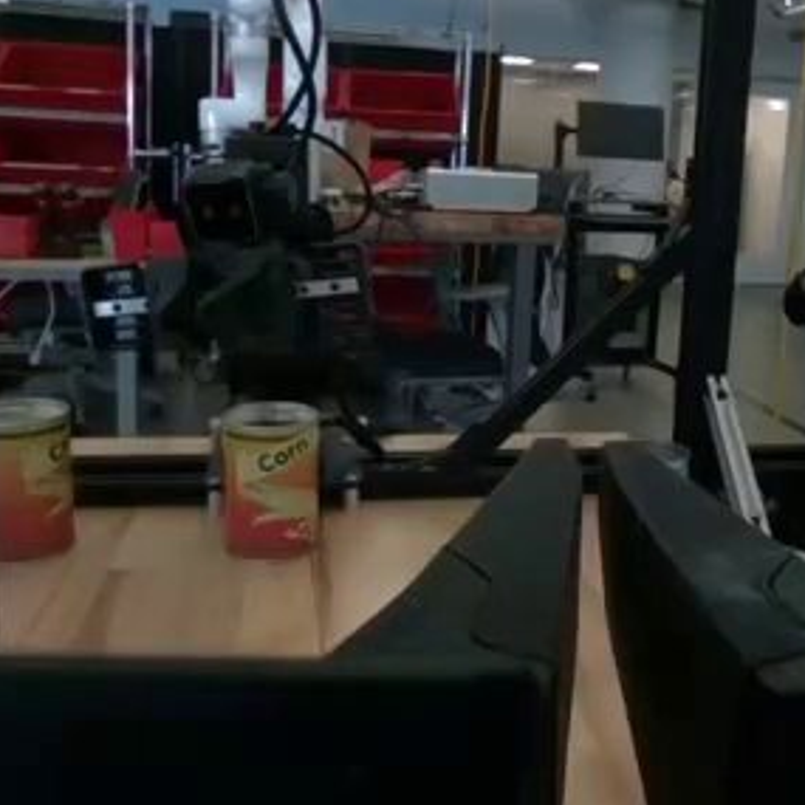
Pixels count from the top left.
Input: Can I get the width of the can located at (266, 427) (metres)? Digits only.
Output: 0.067
Input: How far does the camera sit from the can located at (266, 427) (metres)? Digits only.
Output: 0.629
Input: Estimate the actual length of the can located at (266, 427). Use metres. Digits only.
Output: 0.110
